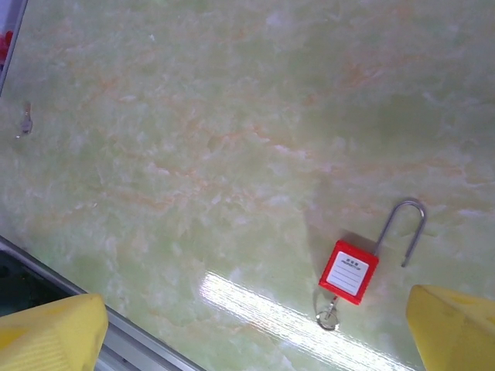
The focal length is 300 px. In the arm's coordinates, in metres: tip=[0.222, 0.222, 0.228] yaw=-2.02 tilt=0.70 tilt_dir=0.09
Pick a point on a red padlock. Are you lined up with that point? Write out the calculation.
Red padlock: pixel (348, 272)
Going straight down, the gripper lands at: (339, 255)
Offset right in the image: about 0.006 m
Offset up in the image: about -0.015 m
Image right, in the arm's axes = (cos(yaw), sin(yaw)) = (cos(-2.02), sin(-2.02)) = (-0.434, -0.901)
Image up, in the arm's axes = (-sin(yaw), cos(yaw)) = (0.901, -0.434)
Move = offset right * image right + offset up * image up = 0.006 * (-0.434, -0.901) + (-0.015) * (0.901, -0.434) = (-0.016, 0.001) m
Goal = tip + move = (0.222, 0.222) + (-0.016, 0.001) = (0.206, 0.223) m
Length of the move = sqrt((-0.016)^2 + 0.001^2) = 0.016 m
Lined up (within 0.02 m)? 0.016 < 0.02, so yes
